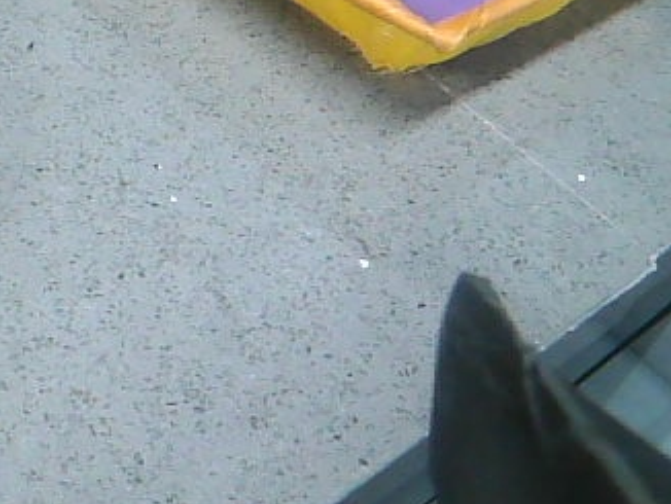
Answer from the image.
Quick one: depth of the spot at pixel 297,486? 13.2 in.
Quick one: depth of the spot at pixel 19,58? 17.1 in.
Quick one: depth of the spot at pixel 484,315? 4.4 in.
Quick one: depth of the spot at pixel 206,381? 13.9 in.
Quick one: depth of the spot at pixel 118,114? 16.7 in.
